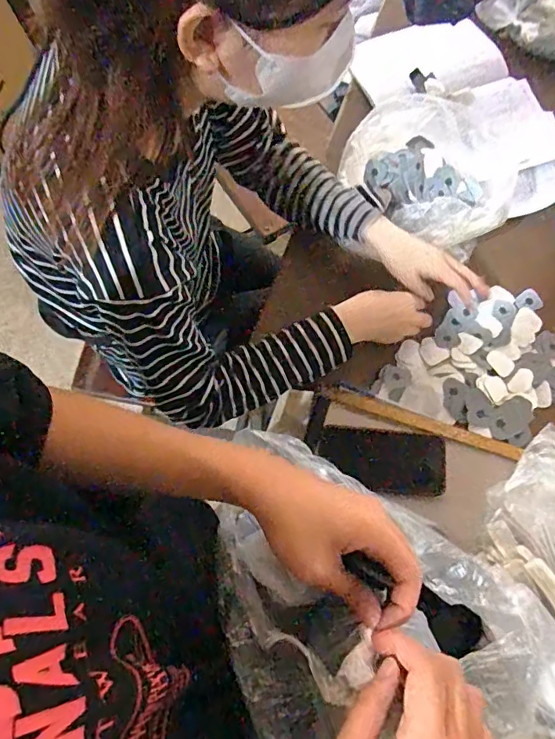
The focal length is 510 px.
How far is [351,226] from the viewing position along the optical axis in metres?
0.699

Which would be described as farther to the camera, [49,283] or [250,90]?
[49,283]

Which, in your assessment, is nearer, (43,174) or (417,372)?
(43,174)

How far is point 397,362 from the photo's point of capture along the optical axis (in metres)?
0.713

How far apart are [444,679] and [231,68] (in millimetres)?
445

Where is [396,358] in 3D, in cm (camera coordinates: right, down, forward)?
(16.8, -1.6, 71.6)

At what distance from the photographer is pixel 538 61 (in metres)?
0.900

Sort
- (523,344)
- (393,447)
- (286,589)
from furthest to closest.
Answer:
(523,344)
(393,447)
(286,589)

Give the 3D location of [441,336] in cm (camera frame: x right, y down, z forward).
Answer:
(23.3, -4.7, 72.1)

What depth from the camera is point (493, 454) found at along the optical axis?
66.2 cm

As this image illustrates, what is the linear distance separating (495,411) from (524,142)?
0.476m

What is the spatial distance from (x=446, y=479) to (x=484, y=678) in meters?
0.306

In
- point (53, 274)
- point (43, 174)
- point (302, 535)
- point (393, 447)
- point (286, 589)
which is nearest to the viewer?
point (302, 535)

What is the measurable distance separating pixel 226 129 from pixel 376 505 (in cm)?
55.5

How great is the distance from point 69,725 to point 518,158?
3.020 ft

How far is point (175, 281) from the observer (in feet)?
1.614

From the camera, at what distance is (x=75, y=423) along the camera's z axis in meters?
0.365

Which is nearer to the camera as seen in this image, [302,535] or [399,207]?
[302,535]

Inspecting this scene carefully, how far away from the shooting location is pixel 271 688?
0.361 metres

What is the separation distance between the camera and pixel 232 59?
381 millimetres

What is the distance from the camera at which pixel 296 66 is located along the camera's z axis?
0.399m

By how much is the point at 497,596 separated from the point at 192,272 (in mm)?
394

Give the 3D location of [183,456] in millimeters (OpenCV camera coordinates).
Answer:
(-67, 63, 364)
